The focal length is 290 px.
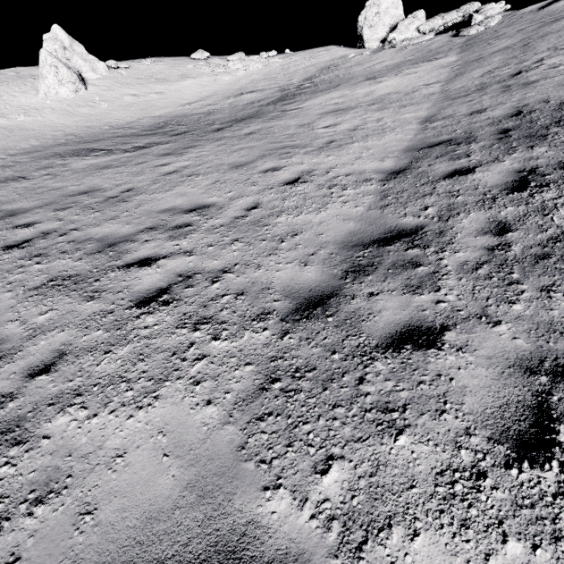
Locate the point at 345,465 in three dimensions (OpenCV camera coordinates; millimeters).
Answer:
(452, 1301, 2031)

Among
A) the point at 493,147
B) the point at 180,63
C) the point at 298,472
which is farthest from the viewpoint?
the point at 180,63

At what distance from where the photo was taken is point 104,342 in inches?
133

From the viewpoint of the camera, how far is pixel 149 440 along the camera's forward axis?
2420 millimetres

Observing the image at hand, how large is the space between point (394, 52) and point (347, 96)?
320 inches

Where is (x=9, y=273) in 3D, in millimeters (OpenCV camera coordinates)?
(-4658, -153, 4915)

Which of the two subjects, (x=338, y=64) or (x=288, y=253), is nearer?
(x=288, y=253)

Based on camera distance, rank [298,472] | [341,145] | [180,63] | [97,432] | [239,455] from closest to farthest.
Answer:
[298,472] → [239,455] → [97,432] → [341,145] → [180,63]

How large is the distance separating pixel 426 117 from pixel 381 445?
31.8 ft

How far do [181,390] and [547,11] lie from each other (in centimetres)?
2130

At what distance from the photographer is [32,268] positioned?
16.2 feet

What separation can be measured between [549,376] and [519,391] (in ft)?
0.98

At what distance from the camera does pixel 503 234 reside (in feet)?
12.4

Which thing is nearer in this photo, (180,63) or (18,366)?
(18,366)

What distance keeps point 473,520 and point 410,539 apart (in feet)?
1.30

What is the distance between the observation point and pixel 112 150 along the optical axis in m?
11.7

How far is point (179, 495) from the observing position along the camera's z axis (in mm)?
2079

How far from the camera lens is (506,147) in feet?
18.7

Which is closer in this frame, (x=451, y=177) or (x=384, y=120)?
(x=451, y=177)

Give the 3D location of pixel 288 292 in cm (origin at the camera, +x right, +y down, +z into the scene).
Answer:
(8, 14, 368)

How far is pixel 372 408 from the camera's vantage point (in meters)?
2.32

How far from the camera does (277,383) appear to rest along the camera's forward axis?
8.74 ft

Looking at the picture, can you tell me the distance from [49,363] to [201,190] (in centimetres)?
484
